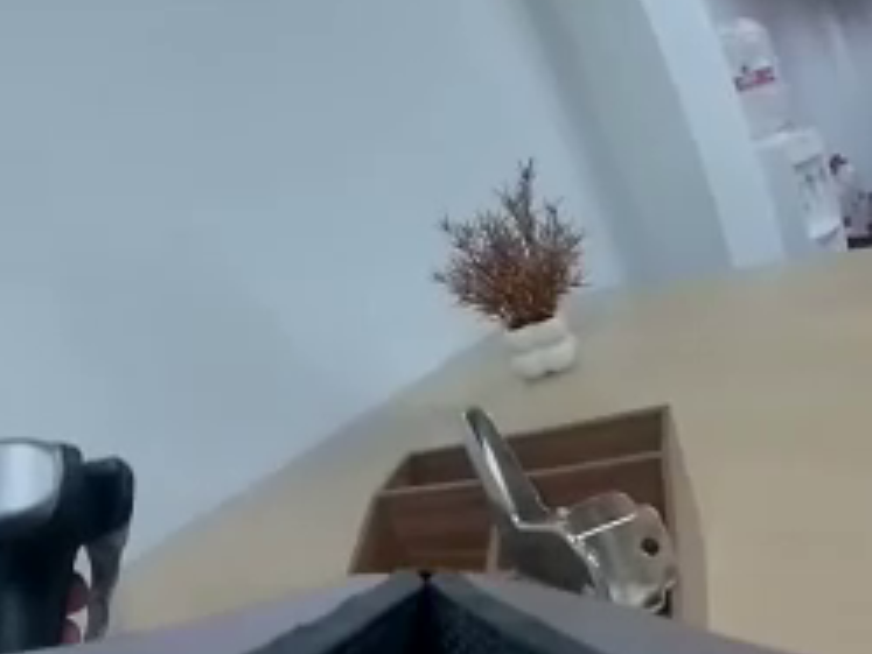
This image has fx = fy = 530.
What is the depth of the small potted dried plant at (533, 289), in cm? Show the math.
True size: about 22.0 cm
Edges: (480, 213), (576, 351)
Size in pixels = sqrt((576 - 480)^2 + (351 - 213)^2) = 168 px
Depth = focal length * true size / size in pixels = 530 * 22.0 / 168 = 69.4 cm
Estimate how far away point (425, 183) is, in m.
0.98
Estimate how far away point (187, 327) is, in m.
0.69
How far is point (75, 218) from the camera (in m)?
0.61
